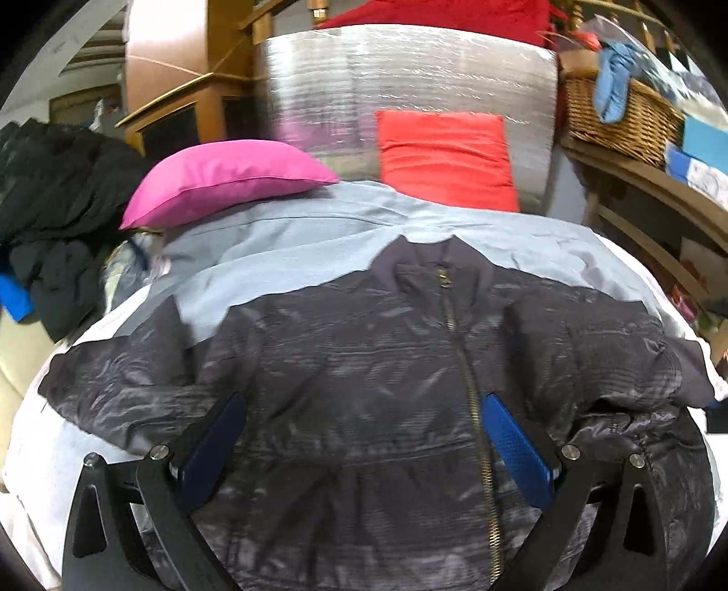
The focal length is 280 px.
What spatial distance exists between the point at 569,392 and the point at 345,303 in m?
0.254

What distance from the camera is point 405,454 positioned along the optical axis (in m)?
0.180

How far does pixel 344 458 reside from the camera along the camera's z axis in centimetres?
18.3

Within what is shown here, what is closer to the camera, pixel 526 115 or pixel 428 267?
pixel 428 267

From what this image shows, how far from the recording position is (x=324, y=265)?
16.54 inches

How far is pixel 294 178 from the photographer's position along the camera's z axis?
1.430 ft

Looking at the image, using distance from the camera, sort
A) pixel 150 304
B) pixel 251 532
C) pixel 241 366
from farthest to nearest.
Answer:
pixel 150 304 → pixel 241 366 → pixel 251 532

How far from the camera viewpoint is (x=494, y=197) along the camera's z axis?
64.8 centimetres

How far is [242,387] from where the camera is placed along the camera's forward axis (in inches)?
8.62

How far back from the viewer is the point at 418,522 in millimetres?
137

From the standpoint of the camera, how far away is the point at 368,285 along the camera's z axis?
1.108 feet

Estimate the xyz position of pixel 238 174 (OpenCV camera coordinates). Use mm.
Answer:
(-211, -235, 400)

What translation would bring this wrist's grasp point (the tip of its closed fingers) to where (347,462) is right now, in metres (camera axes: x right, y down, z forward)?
(-0.011, 0.073, 0.049)

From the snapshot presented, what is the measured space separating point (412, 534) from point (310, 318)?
9.10 inches

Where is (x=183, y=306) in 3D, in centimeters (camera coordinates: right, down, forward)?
(-27.4, -0.9, 36.4)

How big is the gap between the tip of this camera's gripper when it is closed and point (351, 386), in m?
0.107

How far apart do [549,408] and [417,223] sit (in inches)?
17.17

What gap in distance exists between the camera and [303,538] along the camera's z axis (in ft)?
0.427

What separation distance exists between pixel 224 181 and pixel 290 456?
43.0cm

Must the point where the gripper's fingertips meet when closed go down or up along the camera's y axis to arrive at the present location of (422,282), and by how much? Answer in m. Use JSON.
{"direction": "up", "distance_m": 0.070}

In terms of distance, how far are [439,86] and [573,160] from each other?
57.1 cm

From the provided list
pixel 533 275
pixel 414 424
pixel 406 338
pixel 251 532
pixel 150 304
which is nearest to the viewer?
pixel 251 532

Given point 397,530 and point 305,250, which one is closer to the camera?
point 397,530

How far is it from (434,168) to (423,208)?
18.3 centimetres

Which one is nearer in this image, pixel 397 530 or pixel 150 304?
pixel 397 530

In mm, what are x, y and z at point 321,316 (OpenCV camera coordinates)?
(-45, 4, 301)

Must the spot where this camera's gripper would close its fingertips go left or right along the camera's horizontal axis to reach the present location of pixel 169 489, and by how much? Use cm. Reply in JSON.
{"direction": "left", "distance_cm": 5.1}
